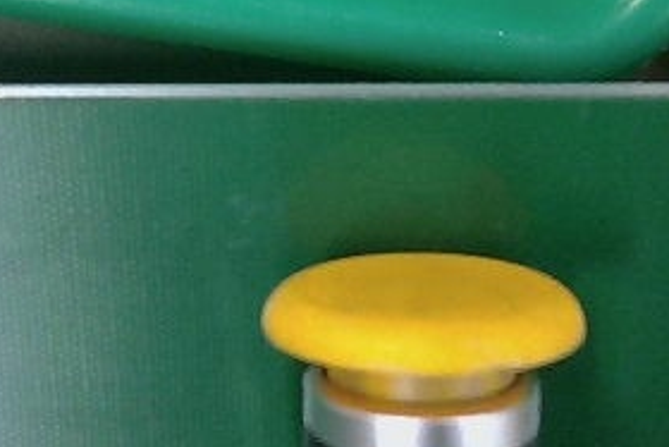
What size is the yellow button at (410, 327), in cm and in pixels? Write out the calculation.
Physical size ≈ 4.0 cm
Edges: (264, 327), (584, 327)
Apparent size = 584 - 264 = 320 px
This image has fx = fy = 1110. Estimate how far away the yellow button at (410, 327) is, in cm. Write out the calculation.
Depth = focal length · physical size / apparent size = 1110 · 4.0 / 320 = 13.9 cm
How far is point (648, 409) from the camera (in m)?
0.158
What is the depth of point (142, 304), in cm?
15.4
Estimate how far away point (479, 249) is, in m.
0.154
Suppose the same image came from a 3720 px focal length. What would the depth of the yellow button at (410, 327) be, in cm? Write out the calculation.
Depth = focal length · physical size / apparent size = 3720 · 4.0 / 320 = 46.5 cm
